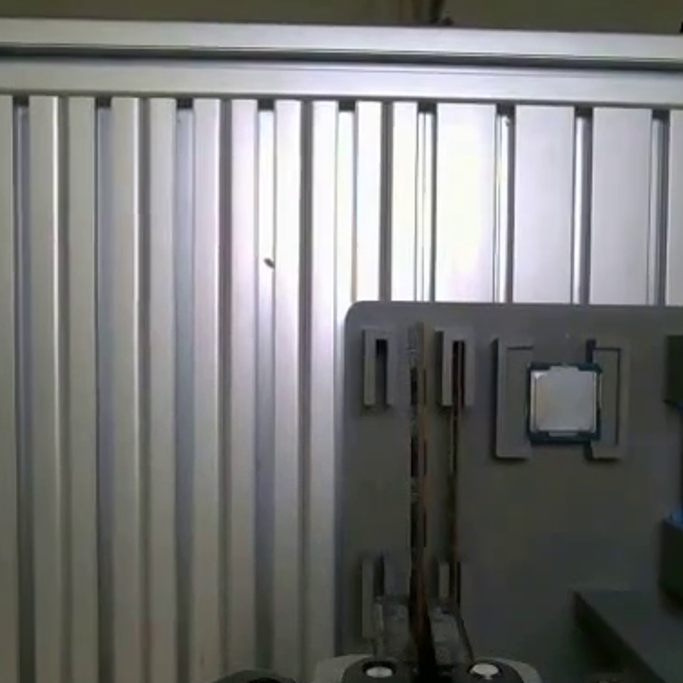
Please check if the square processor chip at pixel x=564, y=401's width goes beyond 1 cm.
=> Yes.
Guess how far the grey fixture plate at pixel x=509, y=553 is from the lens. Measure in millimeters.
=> About 356 mm.
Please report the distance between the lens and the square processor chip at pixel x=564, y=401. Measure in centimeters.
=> About 34.2 cm.
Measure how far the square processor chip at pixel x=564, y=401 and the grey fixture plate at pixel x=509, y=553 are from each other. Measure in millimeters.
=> About 80 mm.
